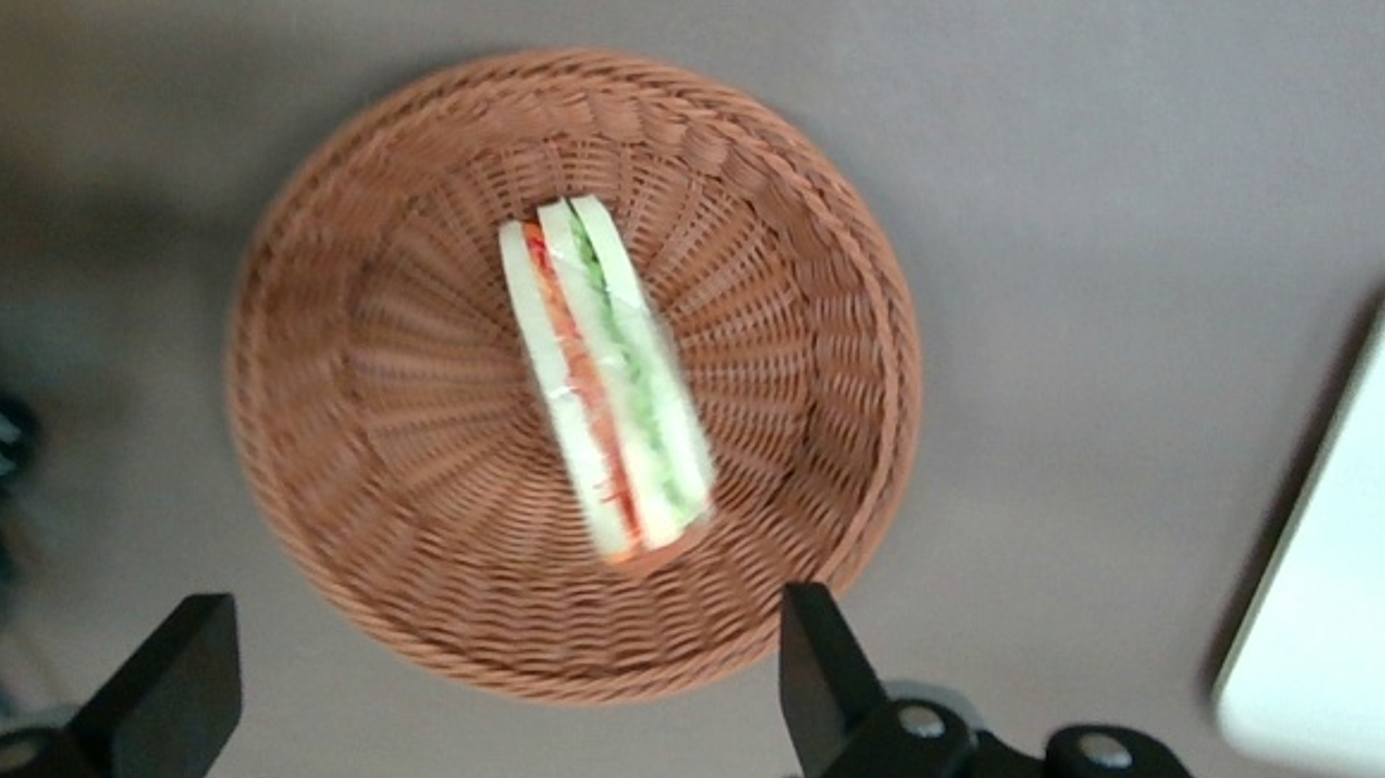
If a slot were just wide enough for the sandwich to pass through, could the basket located at (784, 196) pass through it too?
A: yes B: no
B
Held at the same distance in front of a wrist camera, which would block less of the view, the sandwich or the basket located at (784, 196)?
A: the sandwich B: the basket
A
